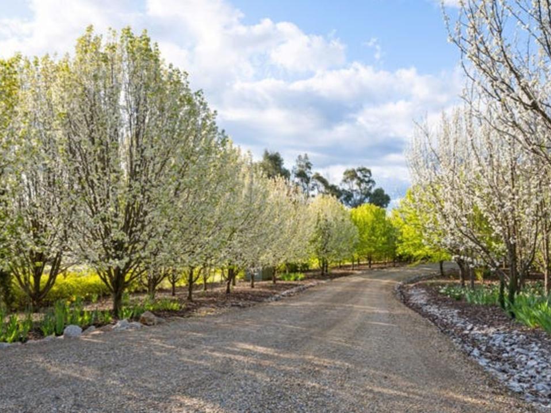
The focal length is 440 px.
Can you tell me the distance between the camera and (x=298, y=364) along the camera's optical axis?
6.61m

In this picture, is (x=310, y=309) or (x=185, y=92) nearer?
(x=185, y=92)

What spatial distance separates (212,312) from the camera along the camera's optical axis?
12795 millimetres

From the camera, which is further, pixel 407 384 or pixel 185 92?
pixel 185 92

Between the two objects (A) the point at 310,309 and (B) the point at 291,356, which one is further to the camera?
(A) the point at 310,309

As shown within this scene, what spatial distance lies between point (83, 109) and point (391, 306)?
11.1 metres

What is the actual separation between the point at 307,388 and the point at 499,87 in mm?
6565

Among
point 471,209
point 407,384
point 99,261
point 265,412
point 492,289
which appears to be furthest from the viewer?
point 492,289

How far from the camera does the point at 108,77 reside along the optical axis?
10196 mm

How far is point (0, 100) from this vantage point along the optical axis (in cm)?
858

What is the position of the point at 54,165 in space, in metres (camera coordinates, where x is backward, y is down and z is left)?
(-10.29, -0.96, 5.10)

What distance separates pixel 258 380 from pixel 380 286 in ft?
61.0

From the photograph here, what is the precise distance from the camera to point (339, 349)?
7724 mm

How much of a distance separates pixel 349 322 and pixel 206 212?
464cm

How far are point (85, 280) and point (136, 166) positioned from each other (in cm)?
961

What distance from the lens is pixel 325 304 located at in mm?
14896

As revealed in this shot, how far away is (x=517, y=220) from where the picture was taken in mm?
11439

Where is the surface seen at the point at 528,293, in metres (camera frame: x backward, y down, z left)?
(-12.42, 2.53, -7.34)

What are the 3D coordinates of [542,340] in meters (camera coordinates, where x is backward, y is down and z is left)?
(-7.94, 2.48, -4.95)

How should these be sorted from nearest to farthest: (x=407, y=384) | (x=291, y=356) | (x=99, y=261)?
(x=407, y=384) → (x=291, y=356) → (x=99, y=261)

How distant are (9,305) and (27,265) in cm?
170

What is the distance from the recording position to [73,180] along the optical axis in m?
10.2

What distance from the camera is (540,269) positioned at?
20.9 m
